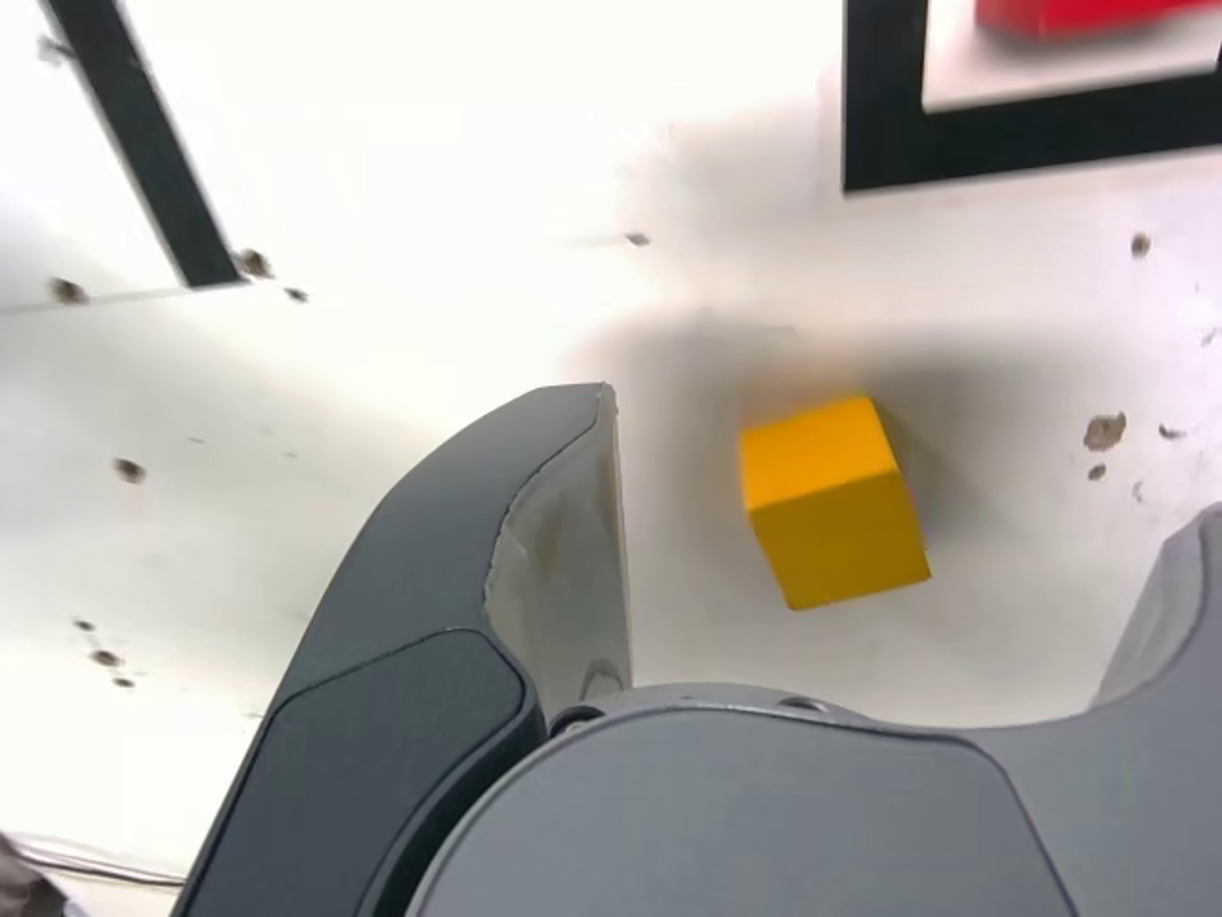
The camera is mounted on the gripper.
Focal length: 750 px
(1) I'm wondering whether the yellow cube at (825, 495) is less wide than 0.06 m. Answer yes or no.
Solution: Yes.
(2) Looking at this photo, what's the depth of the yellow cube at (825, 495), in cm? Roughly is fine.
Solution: 19 cm.
